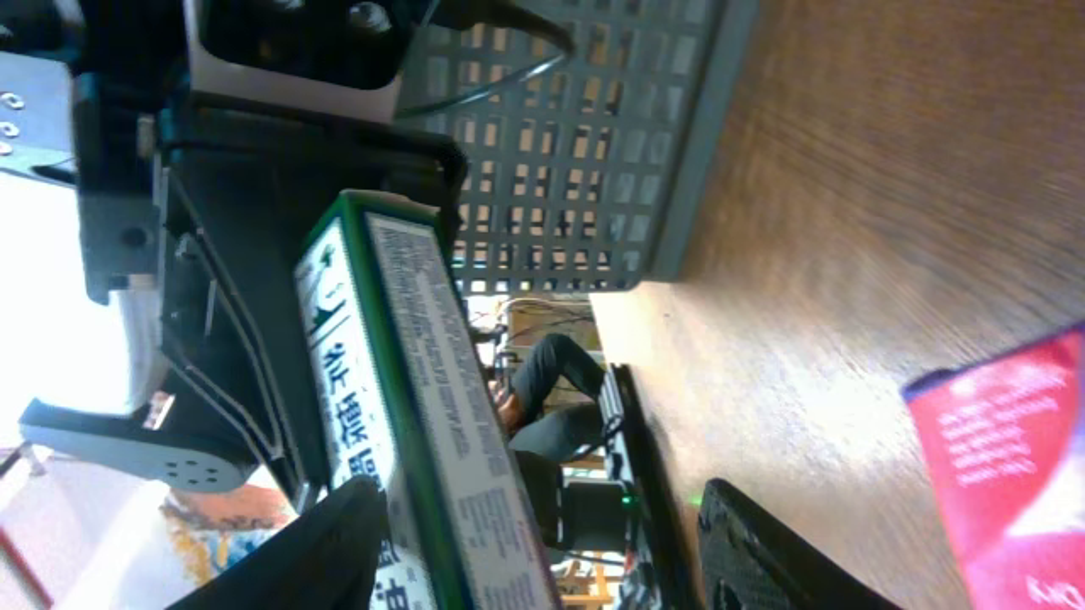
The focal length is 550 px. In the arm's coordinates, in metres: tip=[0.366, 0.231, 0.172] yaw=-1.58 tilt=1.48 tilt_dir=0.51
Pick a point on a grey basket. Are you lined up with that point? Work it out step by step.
Grey basket: pixel (585, 146)
Going straight down, the gripper lands at: (536, 504)
Offset right in the image: about -0.186 m (measured in the arm's xy plane; from this camera angle, the point appears right of the landing spot)
Offset up in the image: about 0.337 m
Image right, in the arm's axes = (cos(yaw), sin(yaw)) = (cos(-1.58), sin(-1.58)) = (-0.009, -1.000)
Image up, in the arm's axes = (-sin(yaw), cos(yaw)) = (1.000, -0.009)
Move = offset right * image right + offset up * image up = -0.186 * (-0.009, -1.000) + 0.337 * (1.000, -0.009) = (0.339, 0.183) m
New position = tip + move = (0.366, 0.231) + (0.339, 0.183) = (0.705, 0.414) m
Distance to move = sqrt(0.339^2 + 0.183^2) = 0.385 m
Lined up (within 0.02 m)? 0.385 >= 0.02, so no
